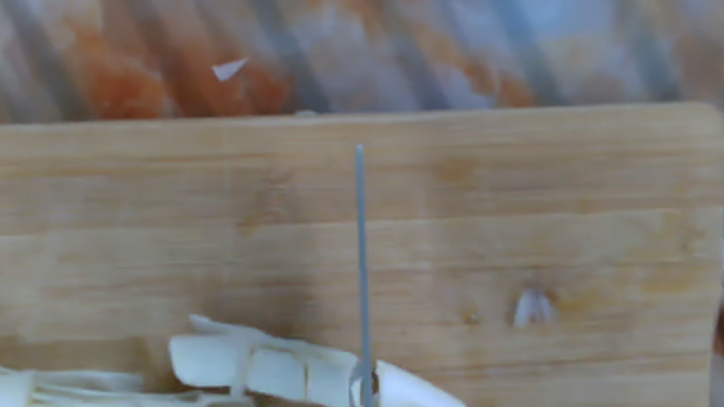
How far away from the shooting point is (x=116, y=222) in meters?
0.312

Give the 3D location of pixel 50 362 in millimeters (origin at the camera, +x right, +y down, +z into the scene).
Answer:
(-113, 58, 311)

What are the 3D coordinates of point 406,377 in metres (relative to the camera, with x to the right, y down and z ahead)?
(0.016, 0.064, 0.310)

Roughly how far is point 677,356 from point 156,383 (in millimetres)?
196

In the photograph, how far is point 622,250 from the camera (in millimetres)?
317

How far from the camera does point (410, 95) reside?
1.081ft

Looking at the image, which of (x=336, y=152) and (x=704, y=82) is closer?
(x=336, y=152)

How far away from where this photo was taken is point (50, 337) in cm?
31.2

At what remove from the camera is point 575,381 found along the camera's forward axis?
12.60 inches

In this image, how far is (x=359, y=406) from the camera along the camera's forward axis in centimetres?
30.7

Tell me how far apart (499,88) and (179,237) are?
133mm

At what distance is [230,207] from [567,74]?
0.138 meters

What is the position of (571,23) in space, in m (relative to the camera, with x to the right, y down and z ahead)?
(0.080, -0.068, 0.330)

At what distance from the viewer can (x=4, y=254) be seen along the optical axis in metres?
0.311

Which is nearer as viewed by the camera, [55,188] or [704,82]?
[55,188]

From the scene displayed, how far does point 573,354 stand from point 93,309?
179 mm

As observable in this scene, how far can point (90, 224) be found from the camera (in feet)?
1.021

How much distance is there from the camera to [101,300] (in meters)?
0.313

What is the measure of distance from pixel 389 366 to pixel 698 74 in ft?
0.537

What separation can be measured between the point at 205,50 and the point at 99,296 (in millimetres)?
99
